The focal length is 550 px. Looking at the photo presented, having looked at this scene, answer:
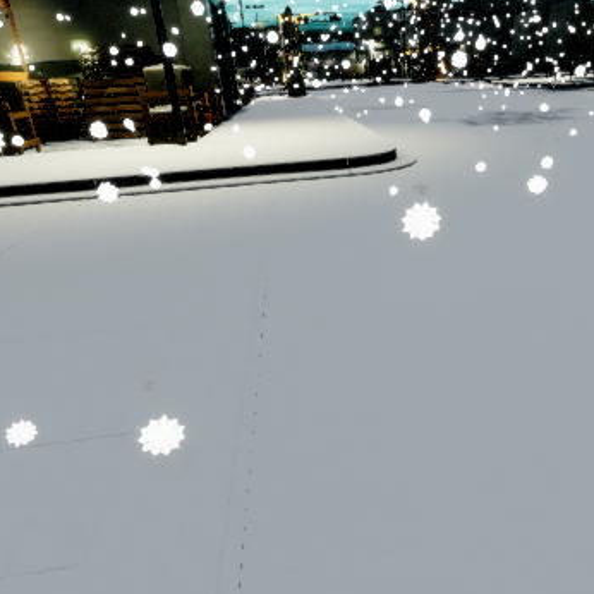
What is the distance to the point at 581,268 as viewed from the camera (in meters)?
4.28

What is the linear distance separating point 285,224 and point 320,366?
145 inches

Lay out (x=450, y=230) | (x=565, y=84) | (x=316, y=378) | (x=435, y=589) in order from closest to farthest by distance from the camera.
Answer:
(x=435, y=589)
(x=316, y=378)
(x=450, y=230)
(x=565, y=84)

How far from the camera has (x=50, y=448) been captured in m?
2.90

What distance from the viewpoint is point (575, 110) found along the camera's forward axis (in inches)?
711

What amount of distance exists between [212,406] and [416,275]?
88.5 inches

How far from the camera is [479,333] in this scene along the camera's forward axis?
3425 millimetres

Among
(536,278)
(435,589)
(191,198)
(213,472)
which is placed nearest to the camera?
(435,589)

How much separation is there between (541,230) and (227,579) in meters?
4.74

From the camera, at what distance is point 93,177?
9940 mm

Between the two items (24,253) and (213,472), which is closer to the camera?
(213,472)

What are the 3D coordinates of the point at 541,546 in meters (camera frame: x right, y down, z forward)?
(0.88, 0.90, 1.84)

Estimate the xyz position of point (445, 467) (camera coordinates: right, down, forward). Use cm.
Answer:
(66, 75, 230)

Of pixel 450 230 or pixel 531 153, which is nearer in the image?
pixel 450 230

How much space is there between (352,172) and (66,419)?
24.0 feet

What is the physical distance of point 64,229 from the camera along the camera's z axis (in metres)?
7.64

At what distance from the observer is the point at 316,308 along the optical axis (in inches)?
164

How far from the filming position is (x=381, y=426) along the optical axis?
2655 millimetres

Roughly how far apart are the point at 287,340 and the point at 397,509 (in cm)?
175

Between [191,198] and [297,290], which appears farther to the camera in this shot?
[191,198]

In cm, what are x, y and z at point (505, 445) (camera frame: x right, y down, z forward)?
(96, 68, 238)

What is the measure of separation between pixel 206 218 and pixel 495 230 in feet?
12.2

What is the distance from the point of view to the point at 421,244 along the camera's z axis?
17.7ft
